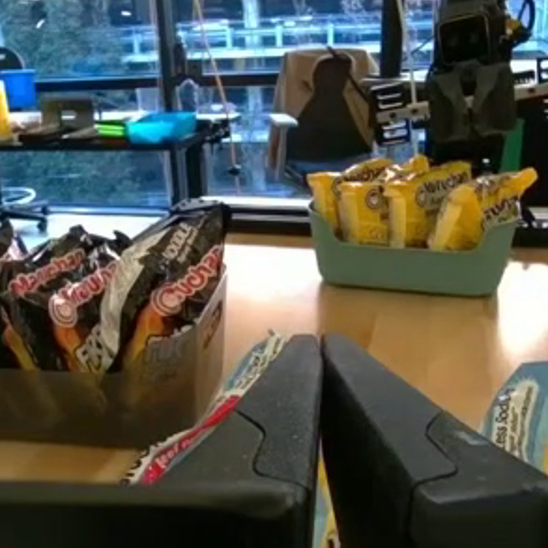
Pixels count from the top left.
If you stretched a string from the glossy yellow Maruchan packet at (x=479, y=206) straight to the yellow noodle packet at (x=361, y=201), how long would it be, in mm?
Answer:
roughly 109mm
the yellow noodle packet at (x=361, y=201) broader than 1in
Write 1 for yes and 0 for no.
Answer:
1
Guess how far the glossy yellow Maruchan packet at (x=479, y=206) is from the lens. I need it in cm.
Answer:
roughly 55.7cm
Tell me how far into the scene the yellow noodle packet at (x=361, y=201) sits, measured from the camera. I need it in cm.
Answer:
roughly 59.2cm
